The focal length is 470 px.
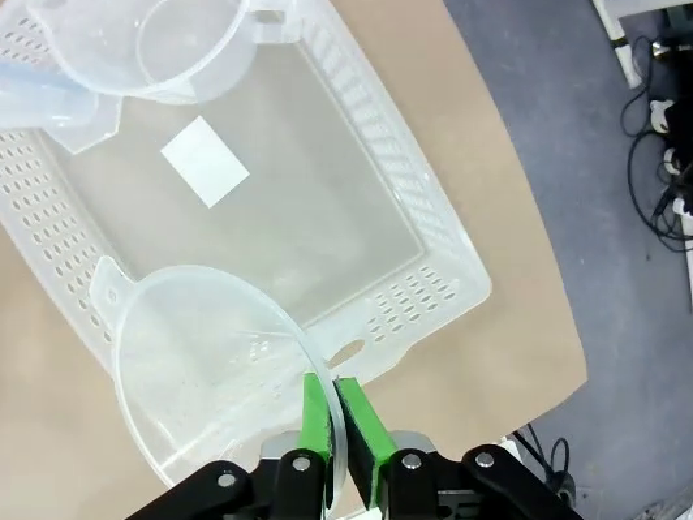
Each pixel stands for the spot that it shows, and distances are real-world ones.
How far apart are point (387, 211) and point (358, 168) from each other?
3.4cm

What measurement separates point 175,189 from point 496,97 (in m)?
1.045

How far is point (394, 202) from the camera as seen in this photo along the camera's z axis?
0.312 meters

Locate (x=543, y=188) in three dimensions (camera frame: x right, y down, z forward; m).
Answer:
(0.535, -0.196, 1.199)

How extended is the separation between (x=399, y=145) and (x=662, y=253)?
1.426m

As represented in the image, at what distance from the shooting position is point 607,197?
1215 mm

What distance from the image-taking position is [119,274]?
29.4cm

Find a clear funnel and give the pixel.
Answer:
[199, 360]

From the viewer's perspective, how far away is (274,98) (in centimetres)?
28.6

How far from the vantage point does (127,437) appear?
1.100 feet

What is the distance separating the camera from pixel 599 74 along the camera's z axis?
112.9 cm

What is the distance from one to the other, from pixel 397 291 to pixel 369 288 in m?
0.025

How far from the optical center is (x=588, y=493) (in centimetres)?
149.3

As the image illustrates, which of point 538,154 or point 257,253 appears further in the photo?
point 538,154

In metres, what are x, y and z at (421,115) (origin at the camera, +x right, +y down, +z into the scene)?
(0.050, -0.095, 0.299)

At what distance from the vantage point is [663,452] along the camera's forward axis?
1501 mm

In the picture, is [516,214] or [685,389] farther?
[685,389]

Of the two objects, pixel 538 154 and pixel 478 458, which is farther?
pixel 538 154
